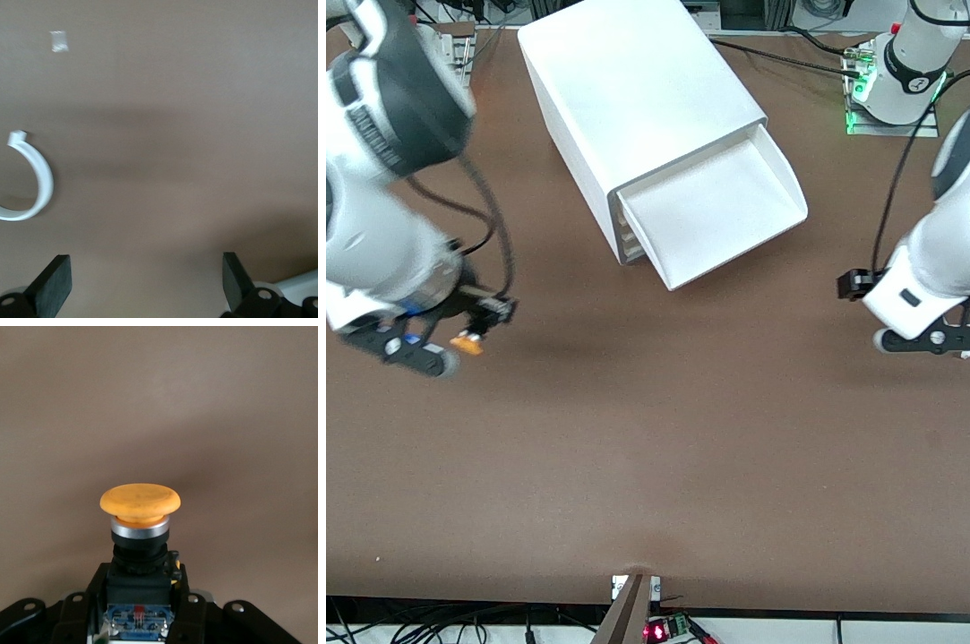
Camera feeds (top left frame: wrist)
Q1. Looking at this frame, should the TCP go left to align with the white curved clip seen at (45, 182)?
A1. Yes

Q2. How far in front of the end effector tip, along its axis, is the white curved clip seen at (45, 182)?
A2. About 30.4 cm

